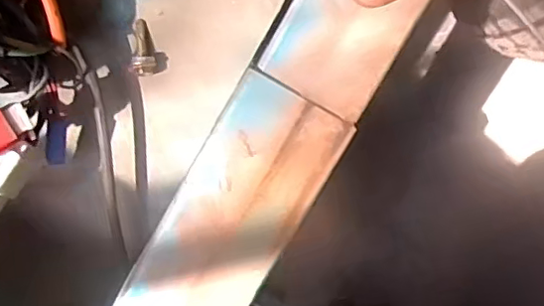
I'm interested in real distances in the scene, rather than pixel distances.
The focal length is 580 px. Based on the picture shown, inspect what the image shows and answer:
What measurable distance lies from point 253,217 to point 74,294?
158mm

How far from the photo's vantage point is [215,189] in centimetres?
20.5

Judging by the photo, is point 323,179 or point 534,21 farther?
point 534,21

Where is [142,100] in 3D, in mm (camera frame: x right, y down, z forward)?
(-60, -24, 265)

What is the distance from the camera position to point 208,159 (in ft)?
0.67

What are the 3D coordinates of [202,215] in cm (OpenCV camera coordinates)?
(-2.5, 2.2, 20.6)

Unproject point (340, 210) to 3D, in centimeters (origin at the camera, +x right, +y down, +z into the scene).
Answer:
(6.0, 5.1, 52.9)

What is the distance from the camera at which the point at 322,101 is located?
0.20 meters

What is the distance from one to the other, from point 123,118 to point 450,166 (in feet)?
1.11

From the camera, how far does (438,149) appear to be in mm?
521

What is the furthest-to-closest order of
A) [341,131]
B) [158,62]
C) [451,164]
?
[451,164] → [158,62] → [341,131]

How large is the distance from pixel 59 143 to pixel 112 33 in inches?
2.21

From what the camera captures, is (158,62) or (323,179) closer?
(323,179)

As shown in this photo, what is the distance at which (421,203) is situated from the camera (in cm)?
52.5

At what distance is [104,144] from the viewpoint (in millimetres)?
251

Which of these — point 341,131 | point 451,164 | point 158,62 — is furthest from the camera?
point 451,164

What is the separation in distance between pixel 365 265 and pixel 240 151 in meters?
0.35

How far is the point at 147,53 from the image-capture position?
0.26 m

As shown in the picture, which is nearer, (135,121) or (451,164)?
(135,121)

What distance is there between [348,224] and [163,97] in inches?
11.93

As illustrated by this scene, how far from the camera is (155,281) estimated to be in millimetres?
212

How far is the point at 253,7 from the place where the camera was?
25.6cm

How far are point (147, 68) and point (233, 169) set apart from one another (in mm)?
78
